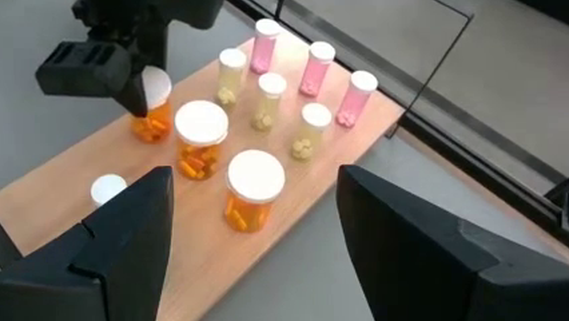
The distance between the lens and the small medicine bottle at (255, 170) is 34.0 centimeters.
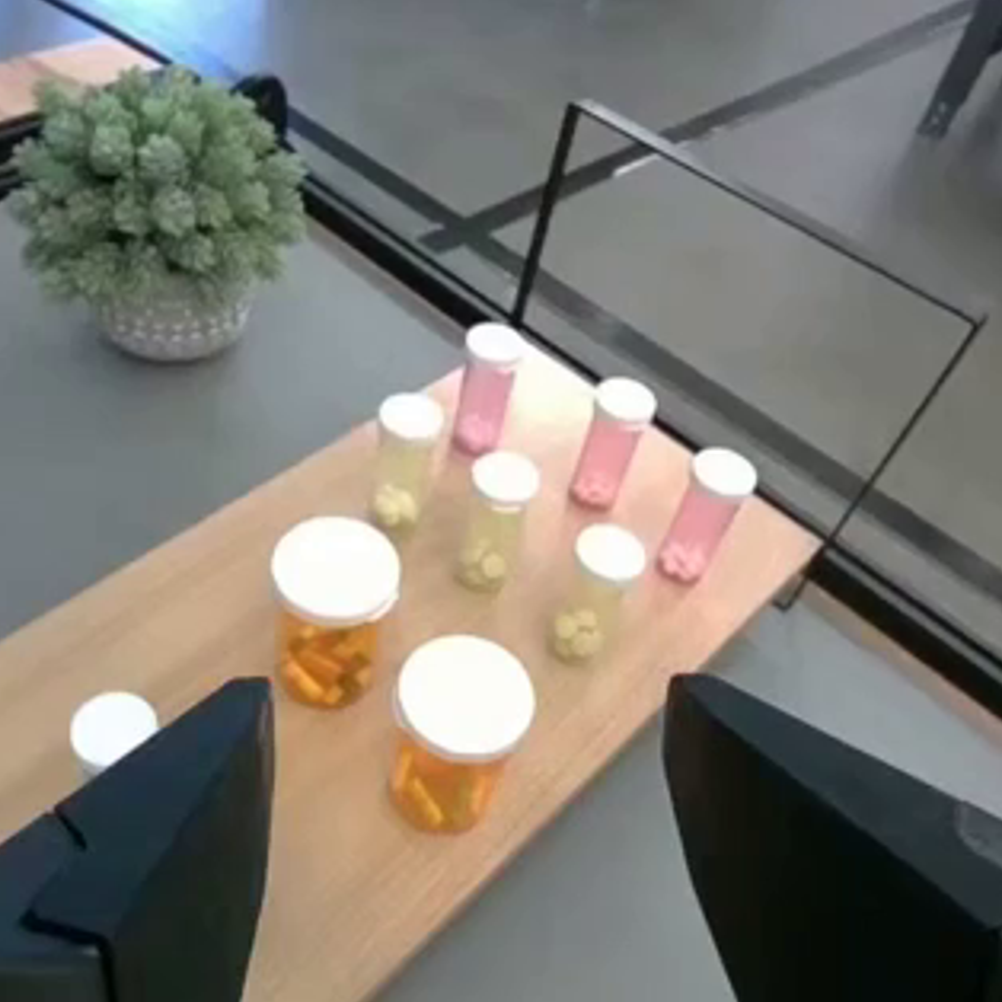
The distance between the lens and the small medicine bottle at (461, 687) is 33.9 centimeters.
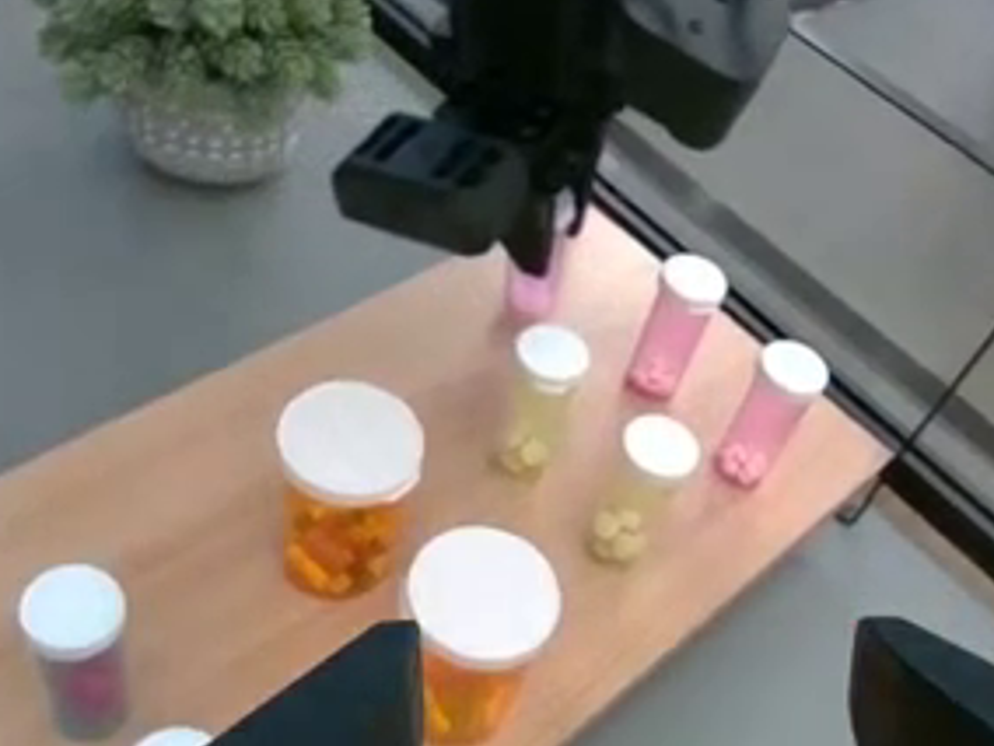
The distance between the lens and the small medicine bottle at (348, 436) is 35.3 centimeters.
